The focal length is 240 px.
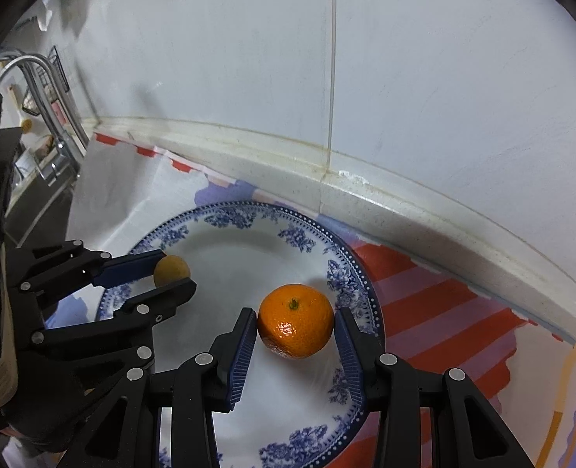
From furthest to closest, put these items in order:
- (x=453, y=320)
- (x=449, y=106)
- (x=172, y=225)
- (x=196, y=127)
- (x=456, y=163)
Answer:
(x=196, y=127) > (x=172, y=225) > (x=453, y=320) > (x=456, y=163) > (x=449, y=106)

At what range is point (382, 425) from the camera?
46 millimetres

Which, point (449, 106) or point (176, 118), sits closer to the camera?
point (449, 106)

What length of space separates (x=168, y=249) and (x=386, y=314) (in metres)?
0.18

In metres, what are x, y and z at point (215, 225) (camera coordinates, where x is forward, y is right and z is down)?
(0.196, -0.061, -0.008)

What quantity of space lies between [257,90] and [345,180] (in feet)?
0.31

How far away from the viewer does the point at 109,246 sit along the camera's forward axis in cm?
21.3

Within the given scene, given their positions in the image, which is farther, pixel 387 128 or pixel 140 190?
pixel 140 190

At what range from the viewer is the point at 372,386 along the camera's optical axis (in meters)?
0.06

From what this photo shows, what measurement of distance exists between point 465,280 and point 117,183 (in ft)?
1.13

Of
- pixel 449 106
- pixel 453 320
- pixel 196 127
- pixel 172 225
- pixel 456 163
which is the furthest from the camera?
pixel 196 127

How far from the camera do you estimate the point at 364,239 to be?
0.578 ft

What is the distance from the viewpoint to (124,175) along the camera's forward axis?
214 mm

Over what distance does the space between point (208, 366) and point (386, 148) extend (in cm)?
14.8

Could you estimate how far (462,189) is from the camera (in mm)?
121

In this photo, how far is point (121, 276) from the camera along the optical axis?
0.13m

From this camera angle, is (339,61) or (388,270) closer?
(339,61)

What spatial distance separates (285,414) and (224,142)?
8.75 inches

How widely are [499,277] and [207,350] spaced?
0.22 metres

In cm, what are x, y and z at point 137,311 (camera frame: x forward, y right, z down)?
(10.3, -7.9, 3.9)

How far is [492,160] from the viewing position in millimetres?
94

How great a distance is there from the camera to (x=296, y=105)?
0.15 meters

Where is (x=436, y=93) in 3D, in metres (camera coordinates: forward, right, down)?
(0.091, 0.075, -0.074)
